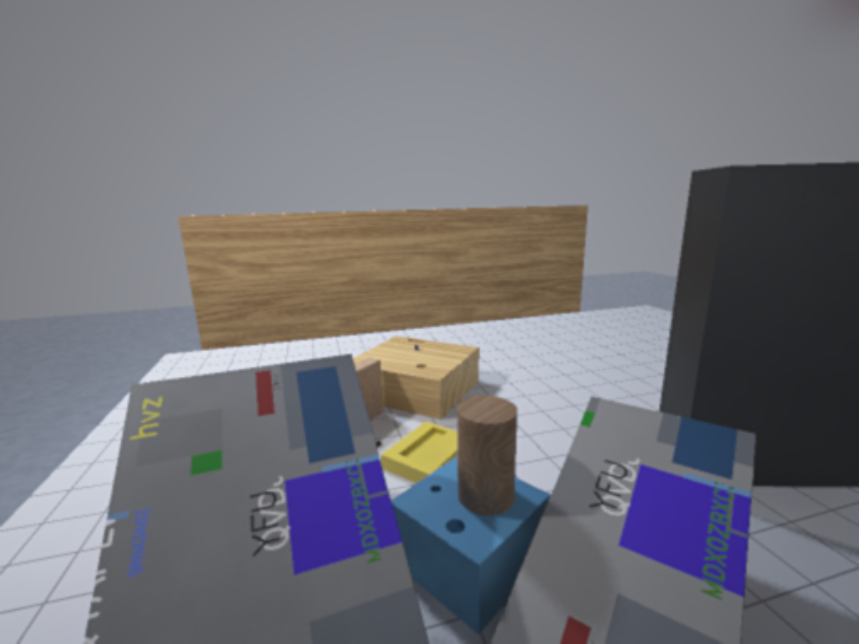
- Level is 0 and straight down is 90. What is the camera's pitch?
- Approx. 16°.
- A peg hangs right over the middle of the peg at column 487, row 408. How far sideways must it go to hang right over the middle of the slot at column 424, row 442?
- Approx. 0.123 metres.
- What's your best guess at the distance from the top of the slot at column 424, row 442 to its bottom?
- Approx. 0.005 metres.
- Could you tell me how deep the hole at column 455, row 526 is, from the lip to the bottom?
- Approx. 0.006 metres.
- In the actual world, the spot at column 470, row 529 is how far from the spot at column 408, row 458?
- Approx. 0.129 metres.
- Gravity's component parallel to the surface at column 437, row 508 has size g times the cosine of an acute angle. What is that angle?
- Approx. 90°.
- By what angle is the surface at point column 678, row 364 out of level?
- Approx. 90°.
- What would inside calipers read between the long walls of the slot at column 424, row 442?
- Approx. 0.017 metres.
